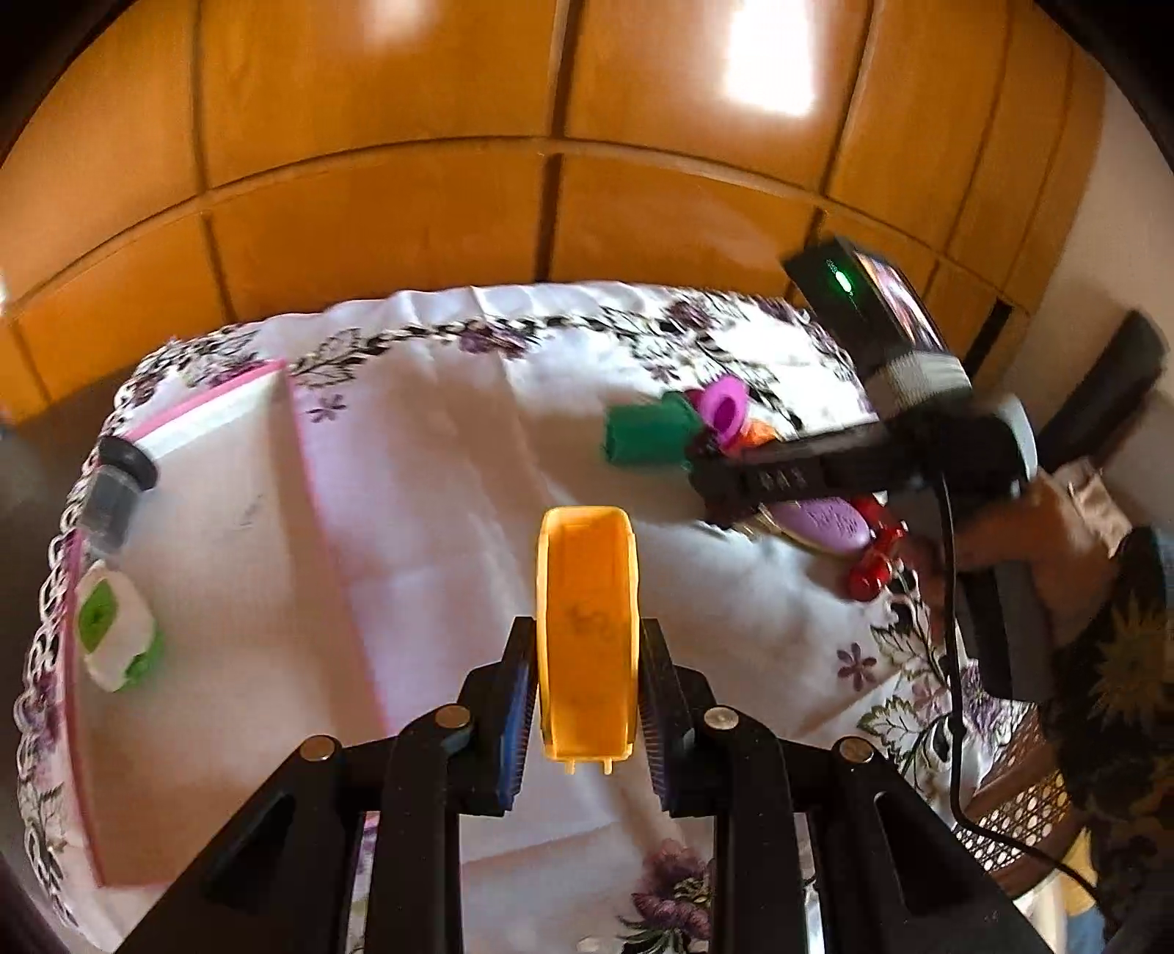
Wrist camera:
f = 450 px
how far apart the pink-edged white tray seen at (x=263, y=664) and the yellow plastic block seen at (x=588, y=614)
Use centimetres. A rough figure will do. Answer: approximately 17 centimeters
i wonder if the yellow plastic block seen at (x=588, y=614) is wider than 5 centimeters
Answer yes or no. Answer: no
